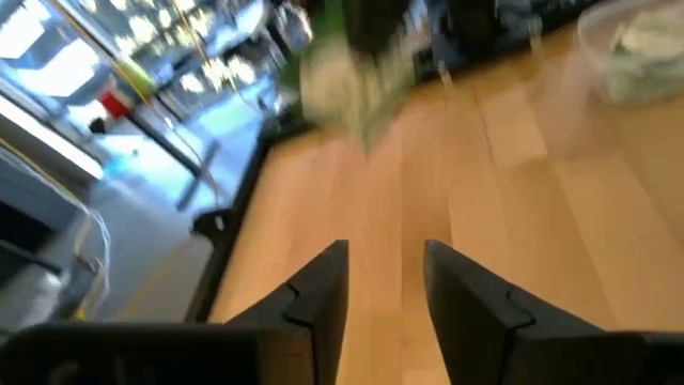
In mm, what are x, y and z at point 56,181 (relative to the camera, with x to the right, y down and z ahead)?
(-3159, -162, 3740)

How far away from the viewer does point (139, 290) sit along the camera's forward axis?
7.193ft

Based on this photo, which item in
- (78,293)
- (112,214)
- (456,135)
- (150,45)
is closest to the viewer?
(456,135)

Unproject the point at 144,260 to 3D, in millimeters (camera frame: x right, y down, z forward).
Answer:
(-1400, 449, 2400)

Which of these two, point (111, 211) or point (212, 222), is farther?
point (111, 211)

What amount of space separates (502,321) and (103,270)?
325.8 cm

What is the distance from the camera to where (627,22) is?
287 mm

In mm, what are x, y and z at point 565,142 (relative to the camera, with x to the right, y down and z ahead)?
(194, -47, 302)

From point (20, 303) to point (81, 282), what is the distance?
1.777ft

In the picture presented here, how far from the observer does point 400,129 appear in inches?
17.25

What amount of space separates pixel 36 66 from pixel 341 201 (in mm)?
4351

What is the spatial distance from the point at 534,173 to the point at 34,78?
461.6 cm

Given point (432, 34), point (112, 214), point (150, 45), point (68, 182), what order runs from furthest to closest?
point (68, 182) > point (112, 214) > point (150, 45) > point (432, 34)

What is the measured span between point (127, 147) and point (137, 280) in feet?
8.004

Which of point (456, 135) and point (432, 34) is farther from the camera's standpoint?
point (432, 34)

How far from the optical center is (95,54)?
3.292m

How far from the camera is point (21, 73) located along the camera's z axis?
3.351 metres

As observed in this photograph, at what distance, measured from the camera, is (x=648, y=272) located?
0.702 feet

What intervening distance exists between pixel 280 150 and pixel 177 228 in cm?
218.5

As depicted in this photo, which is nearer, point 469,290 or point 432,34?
point 469,290

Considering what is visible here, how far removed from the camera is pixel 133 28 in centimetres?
311.3

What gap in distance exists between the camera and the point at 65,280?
2546mm

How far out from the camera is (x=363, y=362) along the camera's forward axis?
27.2 cm
